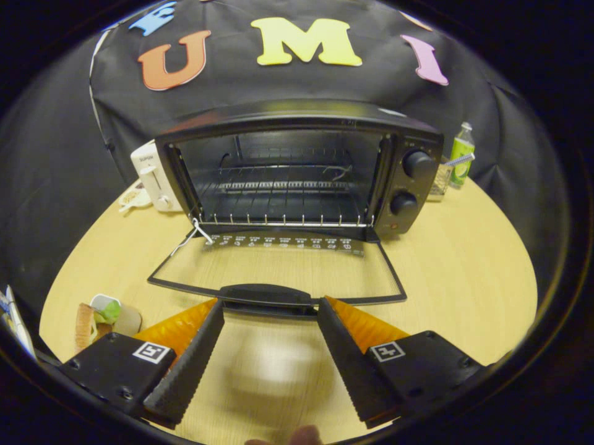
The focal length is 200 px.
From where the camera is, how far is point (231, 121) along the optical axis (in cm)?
17.1

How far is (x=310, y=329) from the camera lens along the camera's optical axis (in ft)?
0.604

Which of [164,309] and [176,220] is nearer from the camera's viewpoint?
[164,309]

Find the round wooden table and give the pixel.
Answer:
(477,272)

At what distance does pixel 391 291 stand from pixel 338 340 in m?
0.151

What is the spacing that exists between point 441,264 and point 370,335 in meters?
0.233

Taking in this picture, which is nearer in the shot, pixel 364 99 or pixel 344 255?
pixel 344 255

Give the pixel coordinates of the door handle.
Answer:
(267, 295)

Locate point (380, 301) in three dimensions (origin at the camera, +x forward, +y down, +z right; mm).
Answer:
(194, 98, 95)

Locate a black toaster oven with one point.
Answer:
(298, 173)

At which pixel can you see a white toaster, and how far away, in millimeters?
(156, 176), 294 millimeters

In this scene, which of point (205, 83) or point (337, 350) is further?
point (205, 83)

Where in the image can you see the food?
[103, 318]

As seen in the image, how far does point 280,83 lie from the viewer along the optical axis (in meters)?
0.520

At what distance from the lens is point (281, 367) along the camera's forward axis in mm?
147

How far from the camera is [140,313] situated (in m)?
0.183

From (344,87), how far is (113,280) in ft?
2.775

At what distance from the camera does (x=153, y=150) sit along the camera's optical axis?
256 mm

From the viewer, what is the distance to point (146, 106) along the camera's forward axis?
0.504 meters

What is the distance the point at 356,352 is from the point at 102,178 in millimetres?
1138

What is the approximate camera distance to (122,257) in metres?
0.264

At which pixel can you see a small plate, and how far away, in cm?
[134,198], 40.9 cm

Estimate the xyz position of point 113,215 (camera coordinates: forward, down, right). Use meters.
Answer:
(0.382, -0.030, -0.491)
